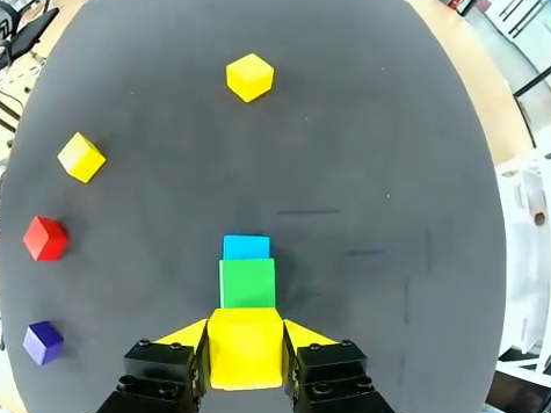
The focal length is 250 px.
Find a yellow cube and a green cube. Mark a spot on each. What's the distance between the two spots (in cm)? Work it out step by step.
Yellow cube: at (248, 74), depth ≈ 17.6 cm
Green cube: at (245, 280), depth ≈ 13.0 cm
Offset across the image ≈ 15.9 cm
Depth offset = 17.6 − 13.0 = 4.6 cm
Total distance = √(offset across the image² + depth offset²) = √(15.9² + 4.6²) = 16.6 cm
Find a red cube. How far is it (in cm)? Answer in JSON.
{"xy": [44, 239], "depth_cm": 15.3}
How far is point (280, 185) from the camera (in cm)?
19.5
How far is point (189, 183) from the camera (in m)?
0.19
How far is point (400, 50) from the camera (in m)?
0.22
